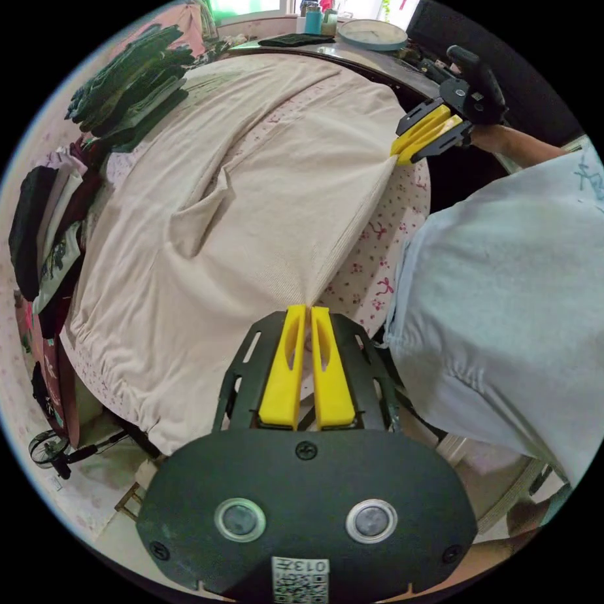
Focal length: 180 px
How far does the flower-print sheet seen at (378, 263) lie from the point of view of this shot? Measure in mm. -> Its depth is about 218 millimetres.
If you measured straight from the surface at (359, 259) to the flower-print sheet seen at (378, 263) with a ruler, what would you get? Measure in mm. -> ~25 millimetres
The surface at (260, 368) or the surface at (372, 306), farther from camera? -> The surface at (372, 306) is farther.
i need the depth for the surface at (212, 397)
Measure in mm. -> The surface at (212, 397) sits about 213 millimetres away.
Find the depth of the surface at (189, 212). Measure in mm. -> Depth: 192 millimetres.
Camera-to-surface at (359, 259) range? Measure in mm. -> I'd say 218 millimetres.
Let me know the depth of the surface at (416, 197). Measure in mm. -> I'd estimate 218 millimetres.
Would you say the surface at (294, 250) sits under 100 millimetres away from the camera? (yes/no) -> no
